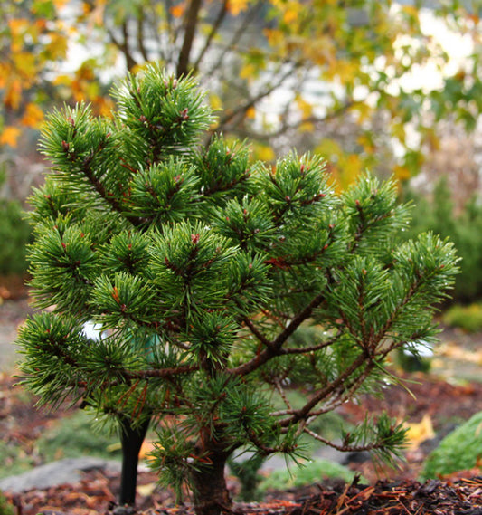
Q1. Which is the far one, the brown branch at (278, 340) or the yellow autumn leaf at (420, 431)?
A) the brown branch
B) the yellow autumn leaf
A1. B

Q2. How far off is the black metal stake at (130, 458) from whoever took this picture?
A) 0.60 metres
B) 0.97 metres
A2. B

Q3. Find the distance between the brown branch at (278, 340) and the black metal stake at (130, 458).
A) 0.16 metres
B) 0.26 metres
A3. B

